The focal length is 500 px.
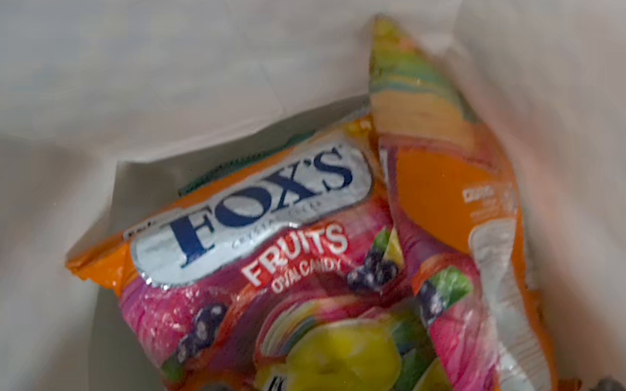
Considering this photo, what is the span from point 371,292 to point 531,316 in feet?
0.216

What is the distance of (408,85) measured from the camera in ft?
0.549

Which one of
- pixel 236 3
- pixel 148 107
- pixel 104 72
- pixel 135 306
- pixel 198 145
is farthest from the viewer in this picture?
pixel 198 145

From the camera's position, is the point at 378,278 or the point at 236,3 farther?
the point at 378,278

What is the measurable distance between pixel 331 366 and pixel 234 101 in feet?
0.340

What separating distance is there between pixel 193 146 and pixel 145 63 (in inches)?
3.30

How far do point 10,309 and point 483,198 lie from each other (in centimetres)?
15.7

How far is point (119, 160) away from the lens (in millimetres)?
231

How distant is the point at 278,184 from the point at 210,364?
0.230 feet

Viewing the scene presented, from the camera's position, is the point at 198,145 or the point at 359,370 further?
the point at 198,145

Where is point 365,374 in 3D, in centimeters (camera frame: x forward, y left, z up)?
(19.8, -2.2, -6.2)

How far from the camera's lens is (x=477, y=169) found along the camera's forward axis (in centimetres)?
16.0

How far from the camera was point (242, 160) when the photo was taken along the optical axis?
0.240 meters

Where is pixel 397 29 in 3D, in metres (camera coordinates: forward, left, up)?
(0.172, -0.031, 0.056)

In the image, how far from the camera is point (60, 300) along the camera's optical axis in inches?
8.34

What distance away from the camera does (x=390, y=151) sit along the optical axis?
16.7 cm

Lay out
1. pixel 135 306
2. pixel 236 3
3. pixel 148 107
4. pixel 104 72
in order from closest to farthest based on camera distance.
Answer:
pixel 236 3 < pixel 104 72 < pixel 148 107 < pixel 135 306

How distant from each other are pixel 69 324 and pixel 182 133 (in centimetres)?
7.7

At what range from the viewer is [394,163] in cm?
16.6

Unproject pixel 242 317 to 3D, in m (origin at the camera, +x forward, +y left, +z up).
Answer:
(0.215, 0.025, -0.044)

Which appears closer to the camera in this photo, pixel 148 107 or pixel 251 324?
pixel 148 107

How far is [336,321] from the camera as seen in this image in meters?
0.203

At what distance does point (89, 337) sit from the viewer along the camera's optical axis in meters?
0.225
